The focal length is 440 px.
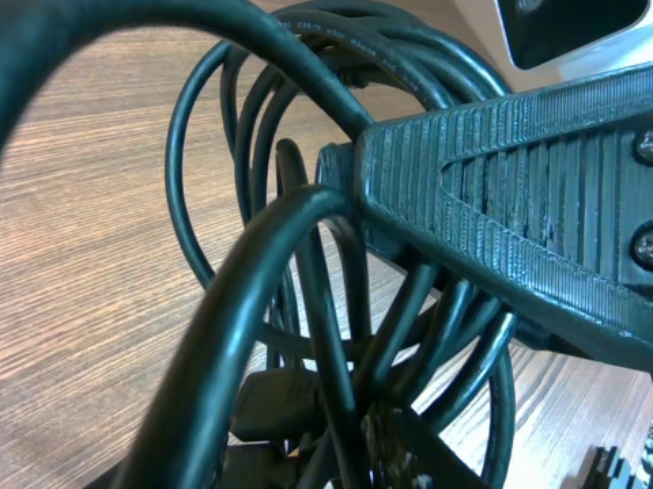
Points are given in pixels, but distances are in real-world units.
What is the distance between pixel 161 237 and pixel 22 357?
0.113 metres

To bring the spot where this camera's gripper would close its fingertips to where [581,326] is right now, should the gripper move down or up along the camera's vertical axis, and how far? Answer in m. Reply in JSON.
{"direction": "up", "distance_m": 0.018}

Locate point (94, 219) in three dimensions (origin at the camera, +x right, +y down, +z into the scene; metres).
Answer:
(-0.155, -0.017, 0.285)

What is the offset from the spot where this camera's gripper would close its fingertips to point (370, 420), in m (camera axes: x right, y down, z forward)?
(0.015, 0.001, -0.006)

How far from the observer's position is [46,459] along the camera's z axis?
22.0cm

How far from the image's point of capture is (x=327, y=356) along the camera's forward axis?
0.300 ft

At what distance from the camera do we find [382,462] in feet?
0.252

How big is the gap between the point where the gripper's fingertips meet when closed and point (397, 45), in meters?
0.082

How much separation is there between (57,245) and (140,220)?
0.182 feet

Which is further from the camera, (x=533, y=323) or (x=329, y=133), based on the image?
(x=329, y=133)

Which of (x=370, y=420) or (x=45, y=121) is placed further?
(x=45, y=121)

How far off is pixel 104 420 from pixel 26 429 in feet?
0.124

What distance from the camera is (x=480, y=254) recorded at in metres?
0.081

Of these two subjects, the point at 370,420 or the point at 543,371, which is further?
the point at 543,371

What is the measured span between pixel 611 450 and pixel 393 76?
563mm

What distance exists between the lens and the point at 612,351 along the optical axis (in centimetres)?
9.3

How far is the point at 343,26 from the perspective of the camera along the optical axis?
0.099 metres

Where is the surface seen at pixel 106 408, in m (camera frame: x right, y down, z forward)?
(-0.126, 0.094, 0.245)

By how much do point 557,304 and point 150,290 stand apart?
259 millimetres

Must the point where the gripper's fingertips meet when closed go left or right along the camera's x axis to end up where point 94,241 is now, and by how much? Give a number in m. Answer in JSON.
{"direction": "left", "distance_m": 0.145}

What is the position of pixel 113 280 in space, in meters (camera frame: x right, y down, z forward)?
(-0.137, 0.023, 0.276)

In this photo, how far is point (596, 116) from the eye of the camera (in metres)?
0.086

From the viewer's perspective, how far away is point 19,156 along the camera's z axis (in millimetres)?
274

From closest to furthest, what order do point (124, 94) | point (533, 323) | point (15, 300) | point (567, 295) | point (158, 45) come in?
1. point (567, 295)
2. point (533, 323)
3. point (15, 300)
4. point (124, 94)
5. point (158, 45)

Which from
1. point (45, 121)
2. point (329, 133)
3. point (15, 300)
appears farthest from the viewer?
point (329, 133)

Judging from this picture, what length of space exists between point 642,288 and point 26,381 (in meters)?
0.272

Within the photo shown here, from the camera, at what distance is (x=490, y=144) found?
8.3 centimetres
